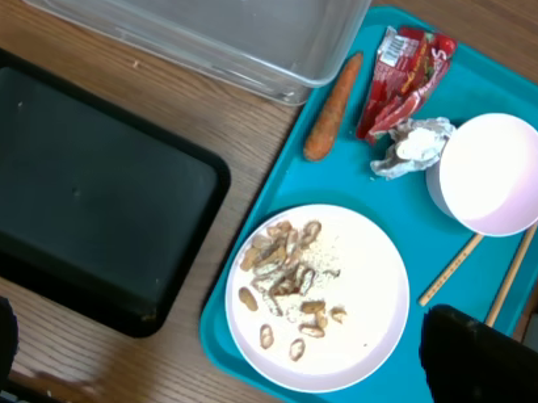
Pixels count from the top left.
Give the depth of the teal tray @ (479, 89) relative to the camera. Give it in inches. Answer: Looks like 18.2 inches.
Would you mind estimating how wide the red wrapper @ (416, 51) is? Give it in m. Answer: My estimate is 0.057 meters.
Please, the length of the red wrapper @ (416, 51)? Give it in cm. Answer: Estimated 11.7 centimeters.
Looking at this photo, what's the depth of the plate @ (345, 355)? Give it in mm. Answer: Maybe 436 millimeters.
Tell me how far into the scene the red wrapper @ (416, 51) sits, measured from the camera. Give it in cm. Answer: Close to 43.7 centimeters.
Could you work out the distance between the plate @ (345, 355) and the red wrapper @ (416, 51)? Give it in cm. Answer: Around 32.0 centimeters, point to point.
